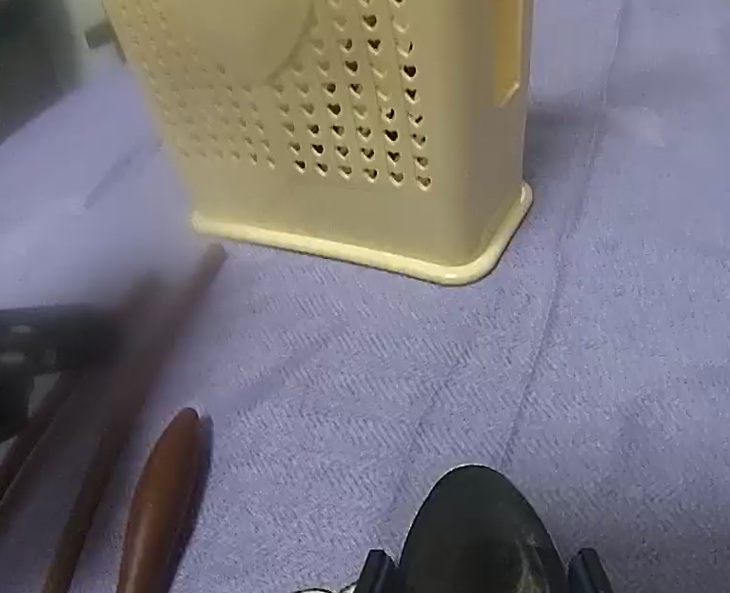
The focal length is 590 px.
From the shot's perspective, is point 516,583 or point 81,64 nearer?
point 516,583

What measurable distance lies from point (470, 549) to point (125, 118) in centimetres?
36.8

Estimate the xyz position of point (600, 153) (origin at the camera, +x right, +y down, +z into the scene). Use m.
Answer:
(0.096, -0.064, 0.229)

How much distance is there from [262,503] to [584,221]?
14.4 centimetres

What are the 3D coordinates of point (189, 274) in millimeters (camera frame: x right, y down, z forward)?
(-68, -10, 221)

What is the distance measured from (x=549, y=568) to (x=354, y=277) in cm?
12.3

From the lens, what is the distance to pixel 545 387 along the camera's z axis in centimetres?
15.3

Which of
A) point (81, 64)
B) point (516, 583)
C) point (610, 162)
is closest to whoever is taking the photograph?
point (516, 583)

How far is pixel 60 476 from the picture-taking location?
6.55 inches

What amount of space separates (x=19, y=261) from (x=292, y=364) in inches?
7.45

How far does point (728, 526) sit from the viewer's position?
0.369 ft

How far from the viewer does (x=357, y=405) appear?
0.529 ft

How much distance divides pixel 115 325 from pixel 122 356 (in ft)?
0.061

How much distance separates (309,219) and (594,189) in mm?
107

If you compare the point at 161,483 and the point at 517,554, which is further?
the point at 161,483

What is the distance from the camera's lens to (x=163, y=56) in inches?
7.04

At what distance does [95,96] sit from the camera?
43.3 centimetres

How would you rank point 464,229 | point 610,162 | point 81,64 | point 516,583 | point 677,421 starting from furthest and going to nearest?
1. point 81,64
2. point 610,162
3. point 464,229
4. point 677,421
5. point 516,583

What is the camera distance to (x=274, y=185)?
0.202 metres

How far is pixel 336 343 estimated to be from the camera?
0.590 feet

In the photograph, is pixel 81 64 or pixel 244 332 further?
pixel 81 64

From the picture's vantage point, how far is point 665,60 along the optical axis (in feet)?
0.974

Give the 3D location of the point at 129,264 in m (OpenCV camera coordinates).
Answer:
(-0.101, -0.017, 0.236)
